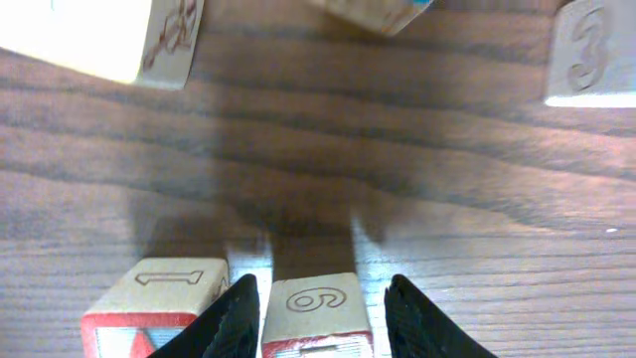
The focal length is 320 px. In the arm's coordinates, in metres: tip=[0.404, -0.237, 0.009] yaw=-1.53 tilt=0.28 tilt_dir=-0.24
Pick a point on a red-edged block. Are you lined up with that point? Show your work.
Red-edged block: pixel (317, 308)
Spot straight below the gripper: (317, 293)
Gap right in the picture ≈ 0.000 m
Gap up in the picture ≈ -0.003 m
Picture right, in the arm's axes = (cos(yaw), sin(yaw)) = (cos(-1.53), sin(-1.53)) = (0.041, -0.999)
Picture up, in the arm's axes = (-sin(yaw), cos(yaw)) = (0.999, 0.041)
Move = gap right × picture right + gap up × picture up = 0.000 × (0.041, -0.999) + (-0.003) × (0.999, 0.041) = (-0.003, 0.000) m
Target = tip + move = (0.404, -0.237) + (-0.003, 0.000) = (0.401, -0.237) m
Length of the move = √((-0.003)² + 0.000²) = 0.003 m
Lined up (within 0.02 m)? 0.003 < 0.02, so yes
